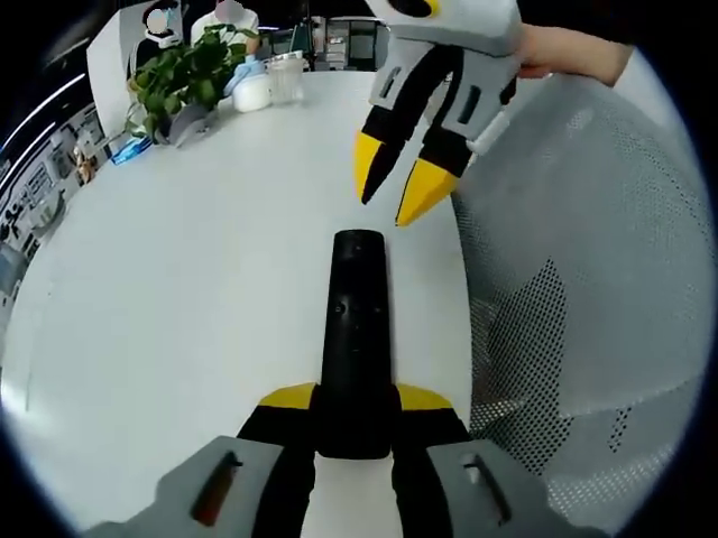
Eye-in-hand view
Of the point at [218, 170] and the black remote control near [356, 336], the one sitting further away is the point at [218, 170].
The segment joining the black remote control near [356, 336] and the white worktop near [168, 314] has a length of 14.7 cm.
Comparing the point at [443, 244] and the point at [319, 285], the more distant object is the point at [443, 244].
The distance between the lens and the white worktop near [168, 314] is 14.1 cm.
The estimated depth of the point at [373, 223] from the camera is 20.0 cm.
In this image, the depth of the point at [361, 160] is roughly 14.4 cm.
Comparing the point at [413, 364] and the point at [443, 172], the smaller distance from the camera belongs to the point at [443, 172].
